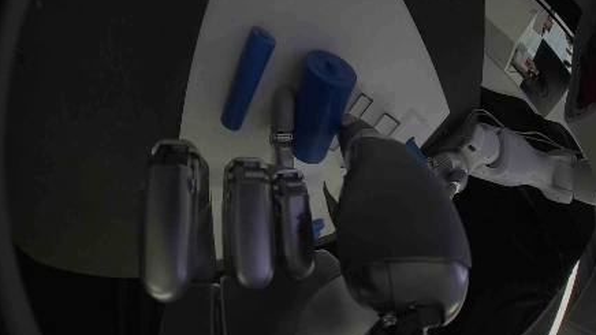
- Hey, how wide's the thick blue cylinder seen at (319, 101) in centimetres?
- around 2.9 cm
- What's the length of the vector from the thin blue cylinder seen at (246, 77) to the thick blue cylinder seen at (319, 101) in centimetres?
- around 4.2 cm
- i need the depth for the thin blue cylinder seen at (246, 77)
I need it in centimetres.
- around 8.9 cm
- Give the depth of the thick blue cylinder seen at (319, 101) relative to the camera. I need it in centimetres.
- around 10.7 cm
